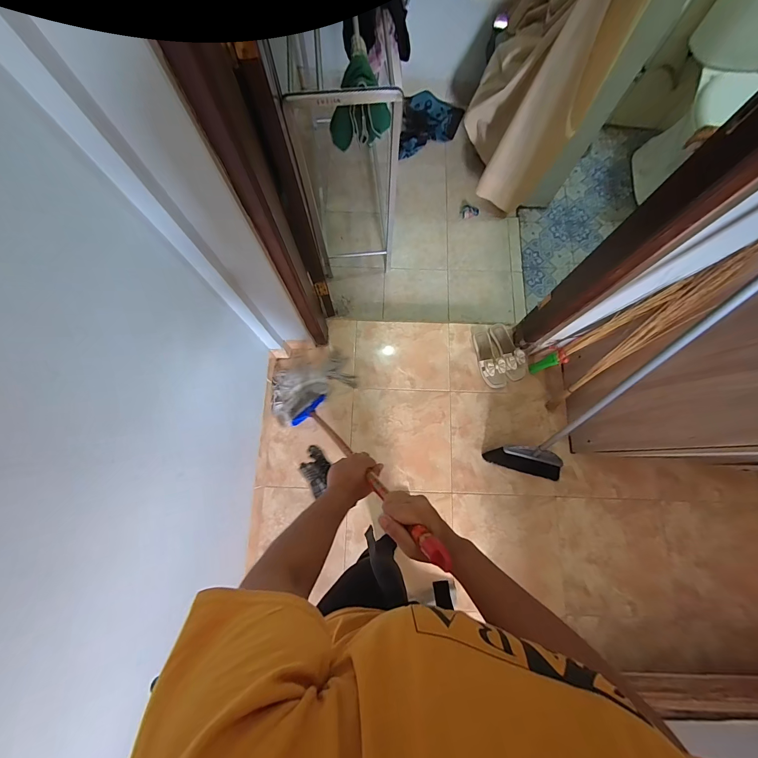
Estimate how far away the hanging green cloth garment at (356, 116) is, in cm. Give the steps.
Endpoints: (362, 54), (362, 143)
Physical size ≈ 23.3 cm
Size in pixels = 143 - 54 = 89 px
Focal length ≈ 340 px
Depth = focal length * physical size / size in pixels = 340 * 23.3 / 89 = 89.0 cm
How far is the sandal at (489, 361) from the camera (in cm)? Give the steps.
Endpoints: (479, 328), (498, 389)
Physical size ≈ 26.6 cm
Size in pixels = sqrt((498 - 479)^2 + (389 - 328)^2) = 64 px
Depth = focal length * physical size / size in pixels = 340 * 26.6 / 64 = 141.3 cm
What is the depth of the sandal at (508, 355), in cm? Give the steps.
Endpoints: (503, 324), (514, 381)
Physical size ≈ 24.4 cm
Size in pixels = sqrt((514 - 503)^2 + (381 - 324)^2) = 58 px
Depth = focal length * physical size / size in pixels = 340 * 24.4 / 58 = 143.0 cm
